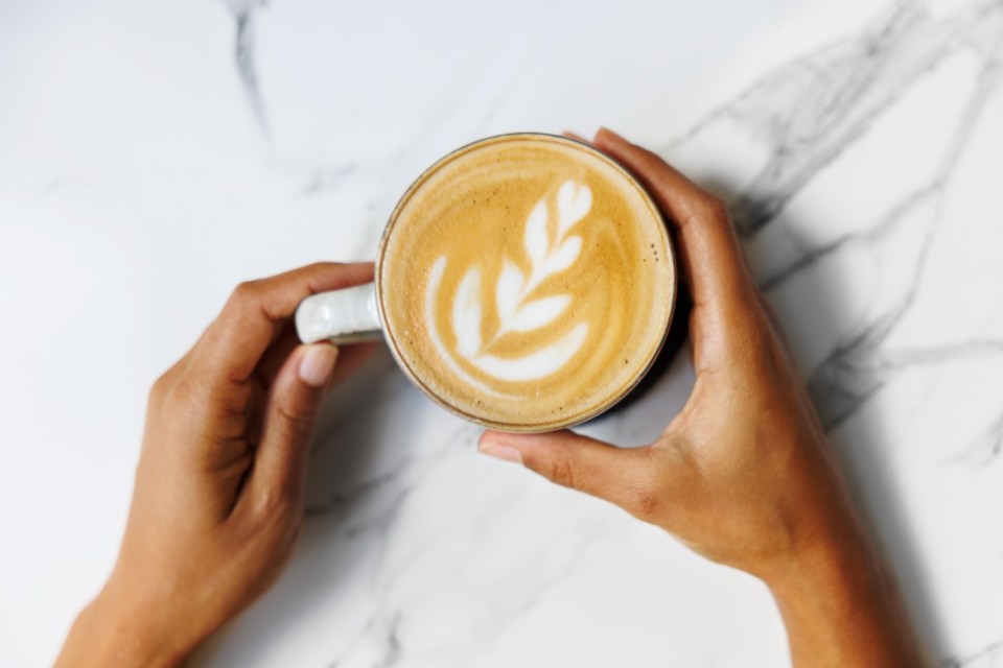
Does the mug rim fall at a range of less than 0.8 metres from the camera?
yes
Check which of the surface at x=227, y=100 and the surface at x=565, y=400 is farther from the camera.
the surface at x=227, y=100
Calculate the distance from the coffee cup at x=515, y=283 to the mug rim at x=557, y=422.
0.05 metres
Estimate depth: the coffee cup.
0.44 metres
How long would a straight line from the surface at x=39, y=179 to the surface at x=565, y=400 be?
0.22 metres
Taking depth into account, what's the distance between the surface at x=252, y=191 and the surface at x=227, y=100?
0.04 metres
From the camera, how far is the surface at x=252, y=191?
0.51 metres
